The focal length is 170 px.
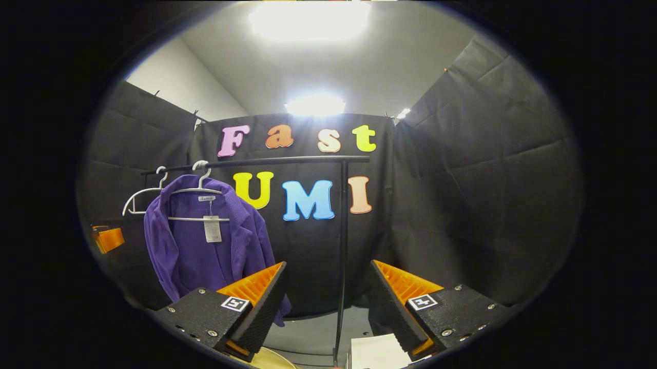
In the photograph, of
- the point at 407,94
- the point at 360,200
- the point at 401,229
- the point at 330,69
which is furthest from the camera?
the point at 407,94

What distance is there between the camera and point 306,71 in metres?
1.901

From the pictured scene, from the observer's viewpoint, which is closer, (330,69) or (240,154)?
(240,154)

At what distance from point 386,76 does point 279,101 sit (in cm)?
200.0

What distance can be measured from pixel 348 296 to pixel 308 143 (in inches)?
60.73

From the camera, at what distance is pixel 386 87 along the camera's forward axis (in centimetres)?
229.2

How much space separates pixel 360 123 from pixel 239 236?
52.14 inches

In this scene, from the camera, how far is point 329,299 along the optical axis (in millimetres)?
1122

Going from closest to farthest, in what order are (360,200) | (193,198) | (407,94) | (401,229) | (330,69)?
(193,198), (401,229), (360,200), (330,69), (407,94)

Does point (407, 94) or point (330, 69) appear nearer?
point (330, 69)

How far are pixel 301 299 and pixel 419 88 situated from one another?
3.819 metres

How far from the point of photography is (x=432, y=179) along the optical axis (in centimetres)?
72.8

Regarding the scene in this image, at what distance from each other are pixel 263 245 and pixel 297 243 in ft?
2.247

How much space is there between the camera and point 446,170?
60.7 centimetres

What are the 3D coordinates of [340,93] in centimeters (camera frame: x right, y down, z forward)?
(19.6, -196.1, 253.2)

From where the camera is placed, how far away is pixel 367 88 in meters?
2.374

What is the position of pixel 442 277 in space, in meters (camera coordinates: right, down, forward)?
(0.497, 0.446, 0.494)

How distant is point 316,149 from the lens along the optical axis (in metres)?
1.220

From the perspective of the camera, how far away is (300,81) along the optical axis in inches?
84.10

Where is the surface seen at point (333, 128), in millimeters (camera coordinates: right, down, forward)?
(30, -562, 1274)

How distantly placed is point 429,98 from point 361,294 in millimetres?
1802

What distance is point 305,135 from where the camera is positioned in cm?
123.5

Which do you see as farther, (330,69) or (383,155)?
(330,69)
